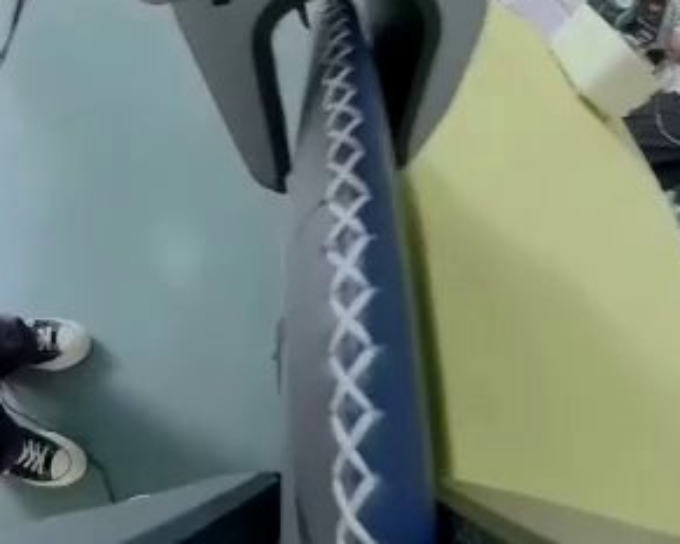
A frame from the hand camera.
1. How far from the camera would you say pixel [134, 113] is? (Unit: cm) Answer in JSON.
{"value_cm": 107.9}
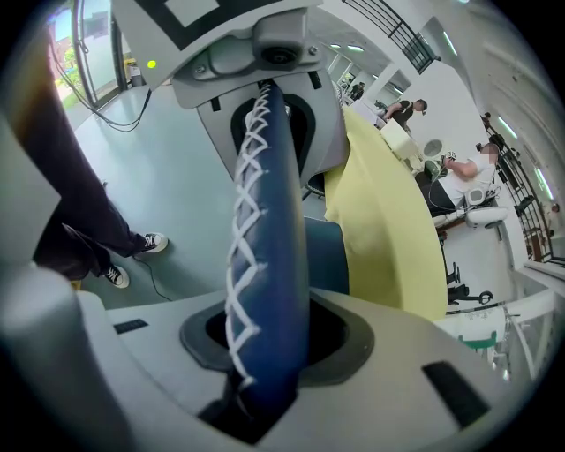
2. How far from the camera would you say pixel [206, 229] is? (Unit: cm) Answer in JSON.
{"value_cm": 75.3}
